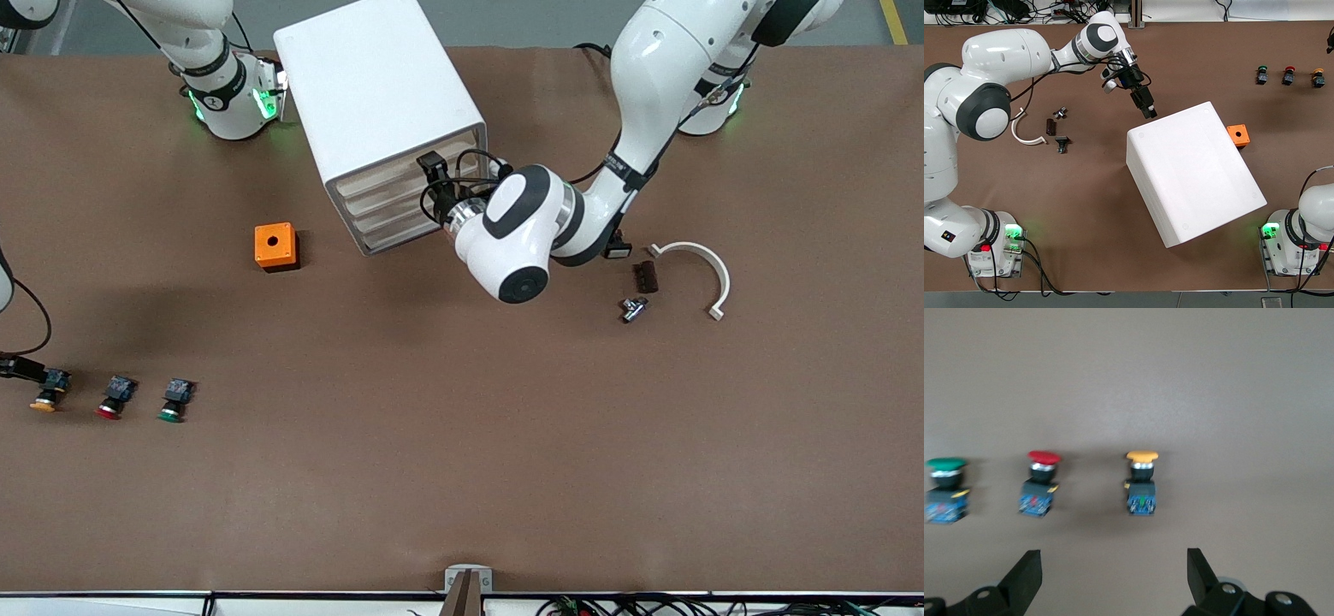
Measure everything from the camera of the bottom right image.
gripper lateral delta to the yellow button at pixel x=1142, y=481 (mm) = right 27
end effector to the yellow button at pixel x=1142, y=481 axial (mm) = 159
